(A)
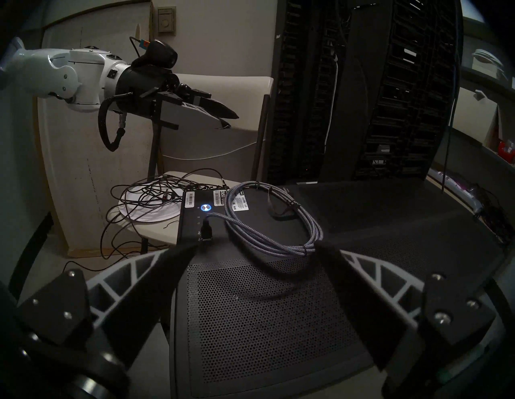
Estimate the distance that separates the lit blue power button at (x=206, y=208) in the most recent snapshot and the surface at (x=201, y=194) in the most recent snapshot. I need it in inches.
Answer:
~1.7 inches
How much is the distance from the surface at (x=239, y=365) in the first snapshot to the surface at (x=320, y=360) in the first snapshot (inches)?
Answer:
~3.0 inches
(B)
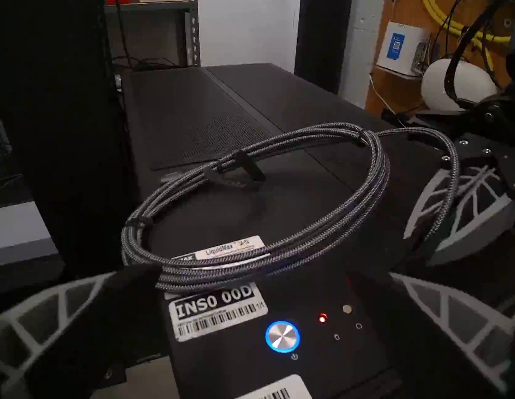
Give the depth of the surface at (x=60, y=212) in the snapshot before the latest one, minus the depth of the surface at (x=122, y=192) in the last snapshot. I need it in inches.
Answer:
17.4 inches
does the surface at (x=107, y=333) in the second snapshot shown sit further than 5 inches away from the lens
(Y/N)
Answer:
N
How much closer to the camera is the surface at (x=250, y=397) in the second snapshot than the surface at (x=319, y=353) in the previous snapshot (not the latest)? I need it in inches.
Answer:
1.5 inches
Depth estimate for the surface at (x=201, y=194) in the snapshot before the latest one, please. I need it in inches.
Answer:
~14.6 inches
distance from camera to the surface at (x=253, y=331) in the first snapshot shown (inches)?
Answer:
~7.2 inches
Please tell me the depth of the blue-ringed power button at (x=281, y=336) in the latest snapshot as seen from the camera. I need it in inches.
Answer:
~6.1 inches
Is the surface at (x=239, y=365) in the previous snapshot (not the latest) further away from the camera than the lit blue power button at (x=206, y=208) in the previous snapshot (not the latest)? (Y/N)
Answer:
N
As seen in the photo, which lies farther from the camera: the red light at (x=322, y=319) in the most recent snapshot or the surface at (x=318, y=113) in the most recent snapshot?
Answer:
the surface at (x=318, y=113) in the most recent snapshot
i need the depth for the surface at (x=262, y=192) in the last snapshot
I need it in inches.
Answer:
~10.1 inches
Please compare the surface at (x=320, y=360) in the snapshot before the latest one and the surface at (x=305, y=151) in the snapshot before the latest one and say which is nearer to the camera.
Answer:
the surface at (x=320, y=360) in the snapshot before the latest one
